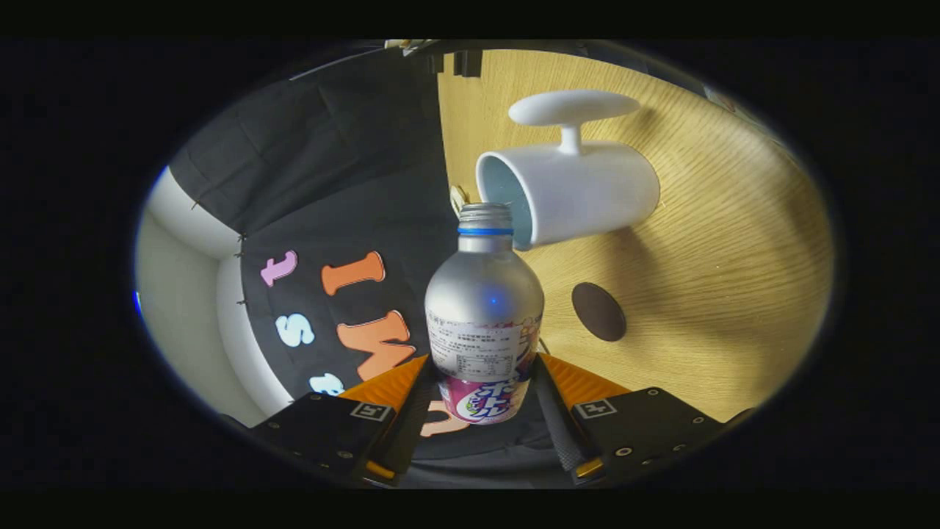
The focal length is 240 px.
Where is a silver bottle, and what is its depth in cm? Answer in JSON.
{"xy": [485, 298], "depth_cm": 10.1}
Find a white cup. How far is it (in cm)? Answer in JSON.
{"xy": [579, 188], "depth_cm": 8.5}
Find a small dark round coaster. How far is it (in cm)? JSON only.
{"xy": [598, 311], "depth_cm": 20.4}
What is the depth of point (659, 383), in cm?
13.6
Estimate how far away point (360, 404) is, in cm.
7.5
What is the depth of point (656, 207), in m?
0.100
